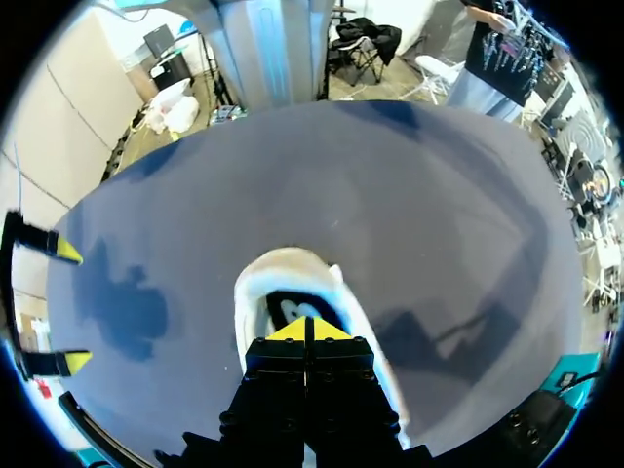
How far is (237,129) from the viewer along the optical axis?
0.281 m

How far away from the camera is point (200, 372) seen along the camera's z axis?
0.582 feet

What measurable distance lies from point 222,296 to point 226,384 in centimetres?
10.4

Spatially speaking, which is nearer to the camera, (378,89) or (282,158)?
(282,158)

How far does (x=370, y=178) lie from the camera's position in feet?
0.799

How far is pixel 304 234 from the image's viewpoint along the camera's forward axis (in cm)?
22.4

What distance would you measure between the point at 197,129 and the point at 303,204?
5.598 ft

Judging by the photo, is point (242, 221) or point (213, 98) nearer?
point (242, 221)

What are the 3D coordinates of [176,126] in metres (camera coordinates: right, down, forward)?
(-1.155, -0.972, 1.312)

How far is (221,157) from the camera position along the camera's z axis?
0.866ft

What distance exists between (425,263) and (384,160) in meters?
0.145

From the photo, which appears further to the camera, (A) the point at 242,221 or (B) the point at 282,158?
(B) the point at 282,158

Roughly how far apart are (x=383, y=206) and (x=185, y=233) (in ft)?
0.815

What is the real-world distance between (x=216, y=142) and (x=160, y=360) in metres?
0.327

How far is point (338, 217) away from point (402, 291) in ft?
0.352

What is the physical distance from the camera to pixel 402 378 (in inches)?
6.70

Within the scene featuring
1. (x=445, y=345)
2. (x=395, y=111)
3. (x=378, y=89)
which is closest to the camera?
(x=445, y=345)

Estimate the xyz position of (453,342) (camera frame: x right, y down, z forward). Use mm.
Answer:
(169, 123, 177)

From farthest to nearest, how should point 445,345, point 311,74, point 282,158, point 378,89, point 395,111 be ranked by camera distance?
point 378,89 > point 311,74 > point 395,111 > point 282,158 > point 445,345

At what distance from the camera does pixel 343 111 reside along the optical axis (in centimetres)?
28.5

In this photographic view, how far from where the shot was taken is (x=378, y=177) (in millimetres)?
244

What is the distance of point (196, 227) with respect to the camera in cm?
23.2

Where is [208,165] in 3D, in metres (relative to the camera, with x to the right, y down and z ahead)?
(-0.149, -0.107, 0.261)
